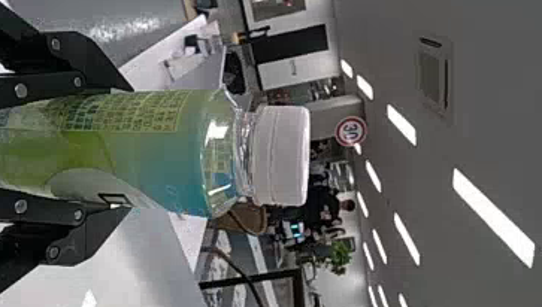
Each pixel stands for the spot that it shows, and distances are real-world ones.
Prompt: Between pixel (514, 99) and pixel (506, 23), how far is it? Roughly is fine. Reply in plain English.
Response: The segment joining pixel (506, 23) and pixel (514, 99) has a length of 0.6 metres.

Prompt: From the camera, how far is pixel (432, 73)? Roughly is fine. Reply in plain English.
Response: The depth of pixel (432, 73) is 3.9 metres.

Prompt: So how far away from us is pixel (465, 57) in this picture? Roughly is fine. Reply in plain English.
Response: Pixel (465, 57) has a depth from the camera of 3.2 metres.

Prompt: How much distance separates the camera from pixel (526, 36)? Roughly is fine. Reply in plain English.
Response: In camera coordinates, pixel (526, 36) has a depth of 2.4 metres.

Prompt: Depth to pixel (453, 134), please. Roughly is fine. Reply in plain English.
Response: Measured from the camera, pixel (453, 134) is 3.7 metres away.

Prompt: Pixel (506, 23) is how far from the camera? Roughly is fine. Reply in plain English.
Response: From the viewpoint of this photo, pixel (506, 23) is 2.5 metres away.

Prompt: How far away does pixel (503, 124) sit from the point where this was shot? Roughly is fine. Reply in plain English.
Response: Pixel (503, 124) appears at a camera distance of 2.8 metres.

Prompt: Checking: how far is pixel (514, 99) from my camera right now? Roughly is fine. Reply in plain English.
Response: In this image, the depth of pixel (514, 99) is roughly 2.6 metres.

